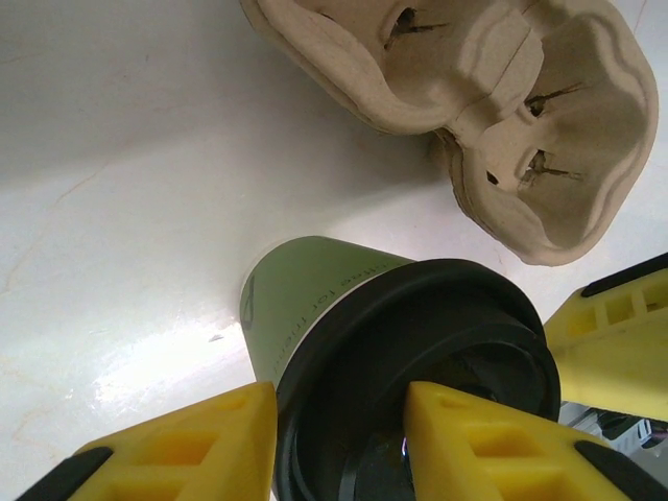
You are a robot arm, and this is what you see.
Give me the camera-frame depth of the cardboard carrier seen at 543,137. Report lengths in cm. 22.9
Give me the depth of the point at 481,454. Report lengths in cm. 7.2
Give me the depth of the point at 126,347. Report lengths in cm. 18.0
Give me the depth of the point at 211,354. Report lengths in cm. 19.7
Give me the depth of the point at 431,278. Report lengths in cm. 9.9
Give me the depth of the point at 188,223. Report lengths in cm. 17.8
